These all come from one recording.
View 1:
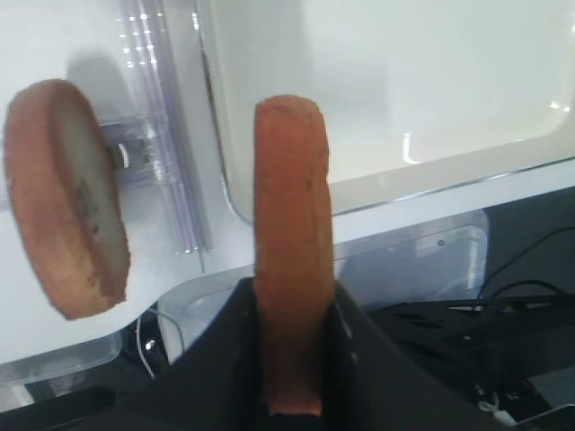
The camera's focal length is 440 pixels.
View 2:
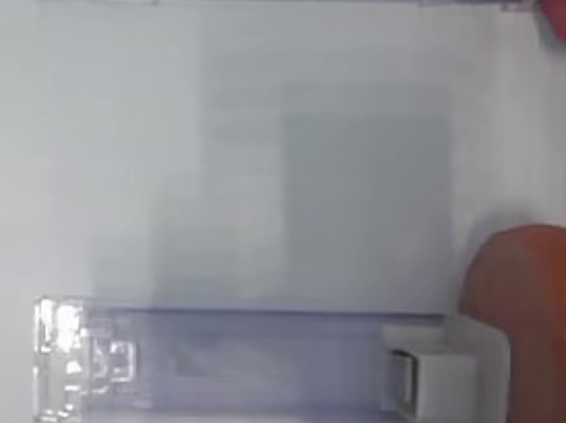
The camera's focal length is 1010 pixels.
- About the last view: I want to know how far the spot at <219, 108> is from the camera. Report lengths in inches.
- approx. 12.3 inches
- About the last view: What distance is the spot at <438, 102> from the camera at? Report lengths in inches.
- approx. 12.6 inches
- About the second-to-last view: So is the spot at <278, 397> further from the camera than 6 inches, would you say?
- no
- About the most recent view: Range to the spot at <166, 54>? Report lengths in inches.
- approx. 12.2 inches
